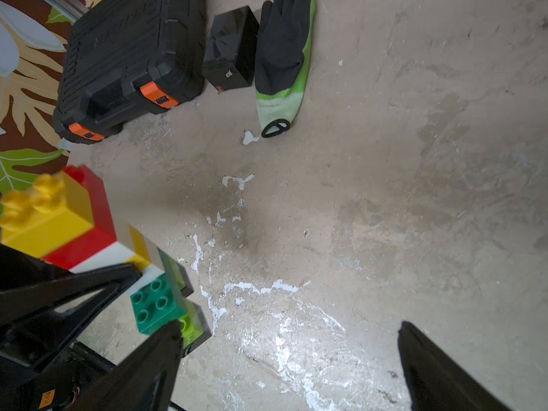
Along the tool axis, the black-and-green glove at <287, 17> sits beyond the tool tip by 36.5 cm.
The separation between the fingertips and the red lego brick at <65, 257> measures 13.9 cm.
Along where the gripper points, the separation between its tips and the small square yellow plastic brick at <47, 213> is 4.2 cm.
I need to move sideways to line up with the small square yellow plastic brick at <47, 213>, and the move is 12.5 cm to the left.
The lateral shift required before the jaws line up with the black-and-green glove at <287, 17> is 0.1 cm to the right.
